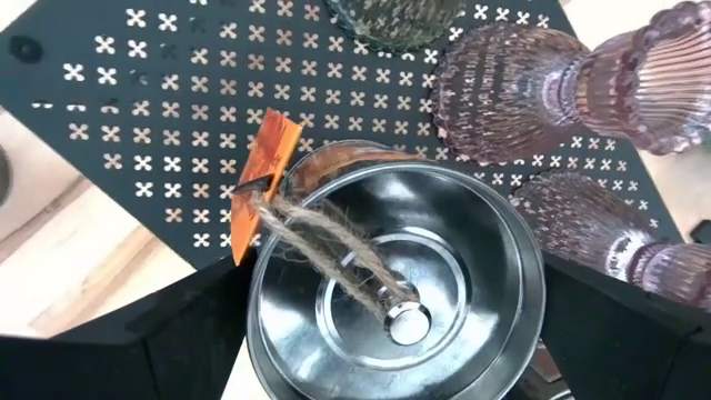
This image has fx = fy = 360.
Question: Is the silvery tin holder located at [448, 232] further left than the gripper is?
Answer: no

